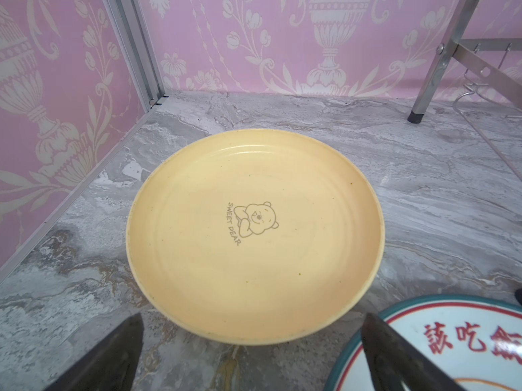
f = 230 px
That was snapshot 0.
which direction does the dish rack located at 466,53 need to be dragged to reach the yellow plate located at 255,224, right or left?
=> left
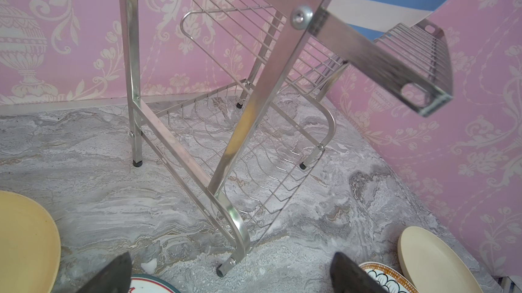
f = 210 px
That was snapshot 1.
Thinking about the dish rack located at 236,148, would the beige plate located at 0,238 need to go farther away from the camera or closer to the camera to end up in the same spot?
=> closer
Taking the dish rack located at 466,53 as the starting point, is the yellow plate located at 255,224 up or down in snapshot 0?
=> down
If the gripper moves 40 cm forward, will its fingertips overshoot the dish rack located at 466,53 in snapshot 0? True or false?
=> True.
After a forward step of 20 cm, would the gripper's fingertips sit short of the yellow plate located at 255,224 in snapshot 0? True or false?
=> False.
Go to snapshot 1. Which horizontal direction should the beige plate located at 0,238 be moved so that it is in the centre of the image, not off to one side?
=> right
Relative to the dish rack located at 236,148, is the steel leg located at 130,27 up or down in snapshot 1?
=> up
